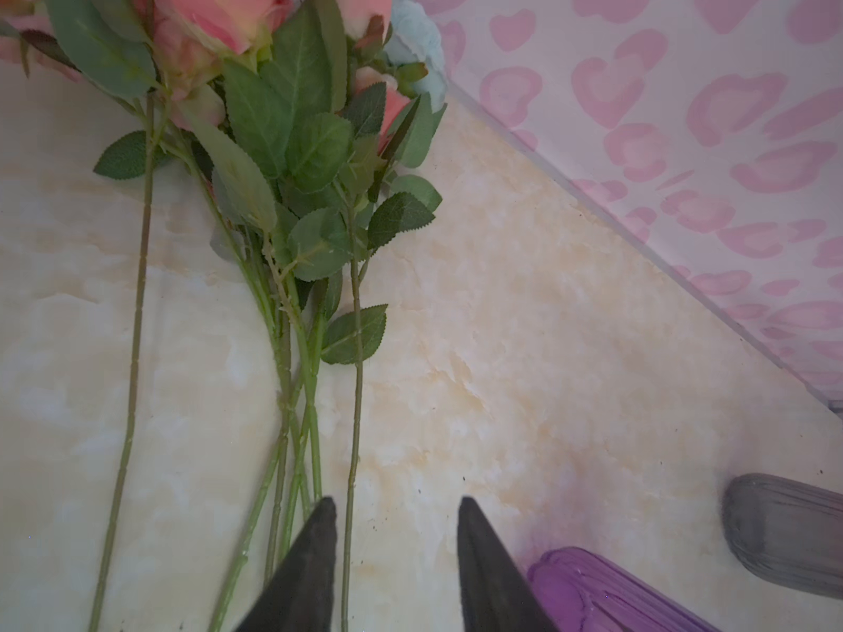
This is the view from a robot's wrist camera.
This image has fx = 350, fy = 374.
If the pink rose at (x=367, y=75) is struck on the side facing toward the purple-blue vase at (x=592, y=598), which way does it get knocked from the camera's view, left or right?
Left
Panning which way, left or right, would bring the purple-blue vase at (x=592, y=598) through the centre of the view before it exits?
Right
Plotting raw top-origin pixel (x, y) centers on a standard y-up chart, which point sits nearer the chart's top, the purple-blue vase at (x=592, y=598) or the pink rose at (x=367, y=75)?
The purple-blue vase
